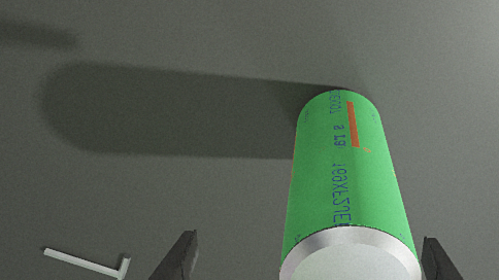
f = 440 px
How far does the hex key at (91,263) sit from the gripper fingertips? [cm]
26.9 centimetres.
Along the gripper's pointing direction, how far is the fingertip plane from the can at (344,201)? [cm]
3.3 centimetres.
Lateral offset, tool tip to the can at (344,201)? [cm]
Right: 1.3 centimetres.
